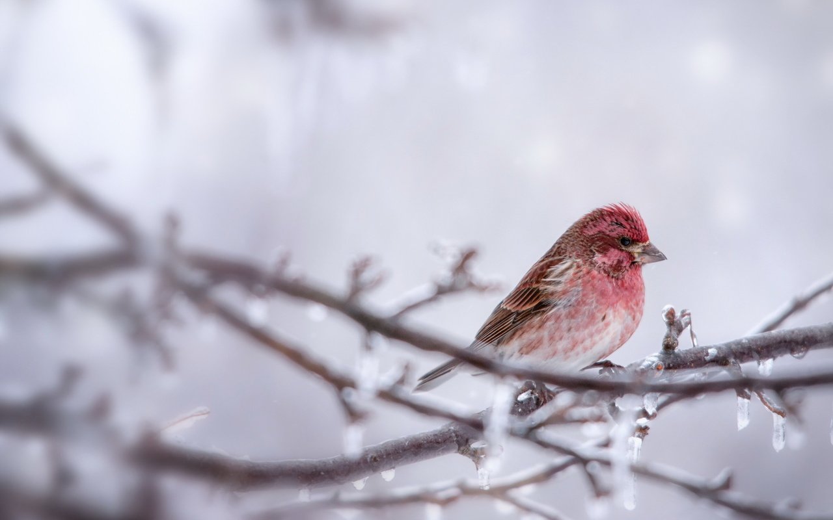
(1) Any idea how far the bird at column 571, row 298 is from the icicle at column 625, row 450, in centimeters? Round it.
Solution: 14
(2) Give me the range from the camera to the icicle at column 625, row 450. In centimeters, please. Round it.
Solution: 38
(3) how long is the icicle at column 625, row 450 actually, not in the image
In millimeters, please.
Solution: 44
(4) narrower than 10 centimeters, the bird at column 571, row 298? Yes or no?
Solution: Yes
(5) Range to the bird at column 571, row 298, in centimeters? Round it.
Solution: 50
